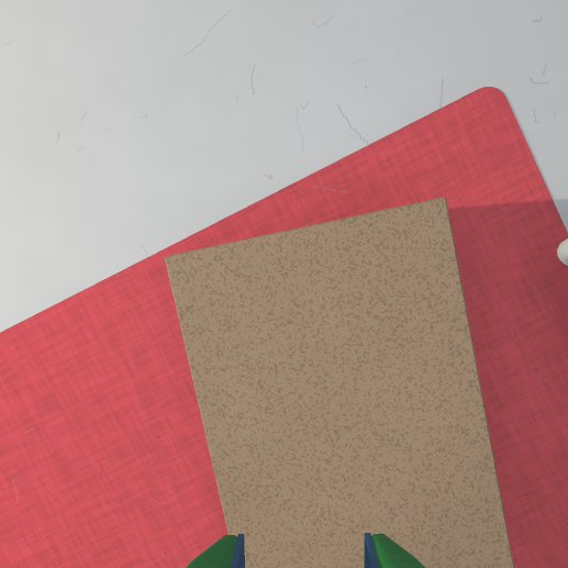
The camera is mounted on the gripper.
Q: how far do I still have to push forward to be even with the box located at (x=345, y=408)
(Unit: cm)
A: I'd say 8 centimeters.
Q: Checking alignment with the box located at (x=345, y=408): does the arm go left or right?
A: For the box located at (x=345, y=408), it's right.
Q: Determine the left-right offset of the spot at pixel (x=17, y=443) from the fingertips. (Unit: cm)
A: Probably 17 centimeters left.
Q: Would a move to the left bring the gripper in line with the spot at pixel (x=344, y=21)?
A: no
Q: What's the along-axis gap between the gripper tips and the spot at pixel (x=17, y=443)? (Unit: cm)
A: Around 14 centimeters to go.
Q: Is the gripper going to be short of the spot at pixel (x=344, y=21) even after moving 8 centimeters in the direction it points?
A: yes
